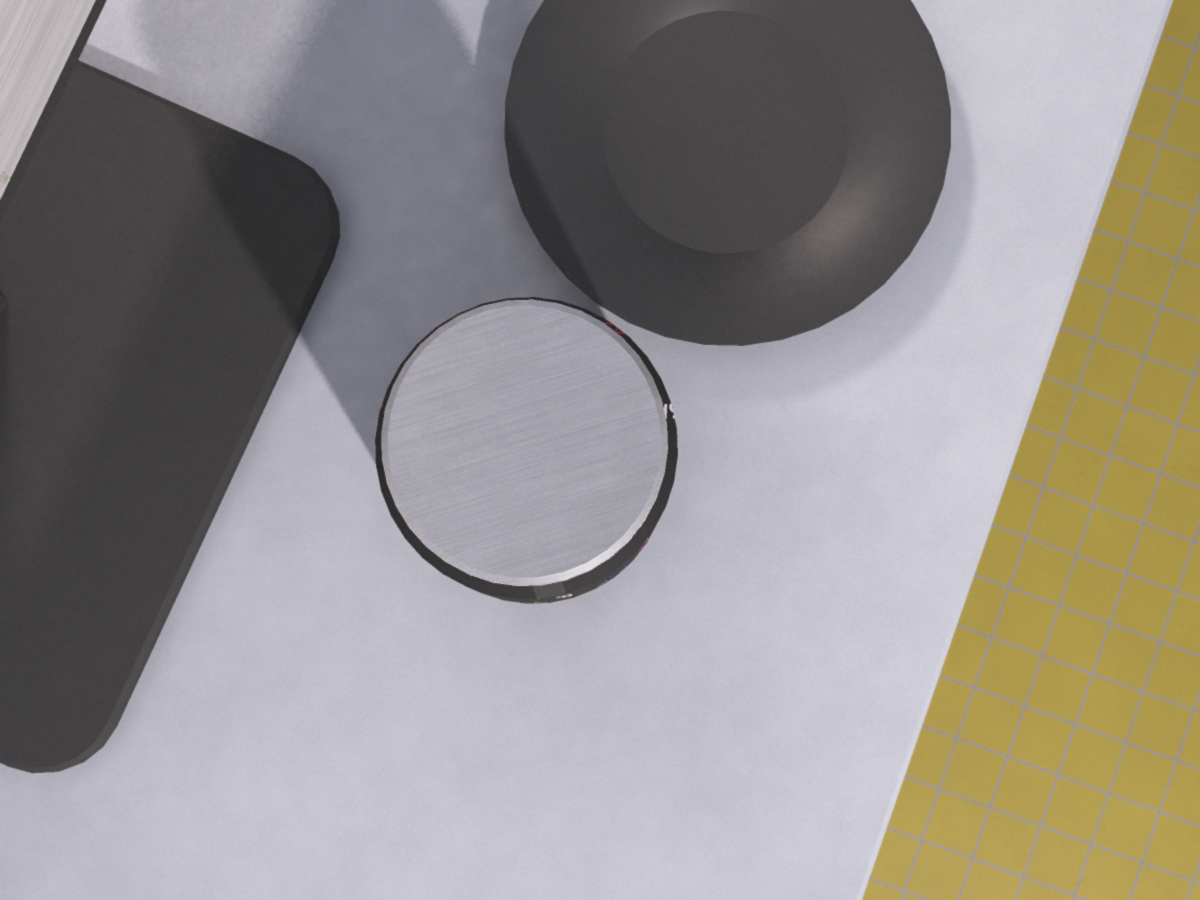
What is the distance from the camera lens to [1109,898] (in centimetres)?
150.5

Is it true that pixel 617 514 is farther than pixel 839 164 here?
No

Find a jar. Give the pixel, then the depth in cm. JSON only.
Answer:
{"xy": [527, 449], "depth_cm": 63.0}

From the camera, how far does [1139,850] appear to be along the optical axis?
150.8 cm

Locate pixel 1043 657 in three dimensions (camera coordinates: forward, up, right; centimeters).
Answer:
(151.9, -14.1, 30.1)

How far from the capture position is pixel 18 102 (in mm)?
636

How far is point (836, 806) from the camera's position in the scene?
0.733 meters

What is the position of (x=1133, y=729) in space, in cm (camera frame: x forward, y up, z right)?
(151.5, -18.9, 36.1)

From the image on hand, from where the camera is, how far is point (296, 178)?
740mm

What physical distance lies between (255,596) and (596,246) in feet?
0.528

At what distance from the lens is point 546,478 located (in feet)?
2.065

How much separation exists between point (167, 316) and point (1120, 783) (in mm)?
958

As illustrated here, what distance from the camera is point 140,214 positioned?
0.739 meters

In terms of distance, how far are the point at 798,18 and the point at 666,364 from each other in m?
0.124

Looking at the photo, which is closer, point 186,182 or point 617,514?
point 617,514

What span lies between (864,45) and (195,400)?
0.250 m

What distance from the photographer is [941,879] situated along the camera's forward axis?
1506 millimetres
